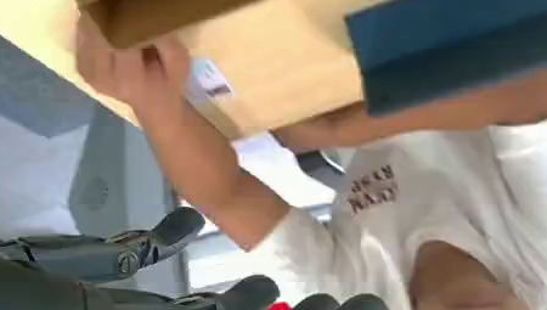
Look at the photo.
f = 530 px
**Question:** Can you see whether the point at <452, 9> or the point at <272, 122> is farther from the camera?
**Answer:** point at <272, 122>

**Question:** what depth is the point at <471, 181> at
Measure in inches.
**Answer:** 29.5

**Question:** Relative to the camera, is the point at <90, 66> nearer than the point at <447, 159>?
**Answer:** yes

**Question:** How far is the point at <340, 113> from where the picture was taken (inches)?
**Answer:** 28.4

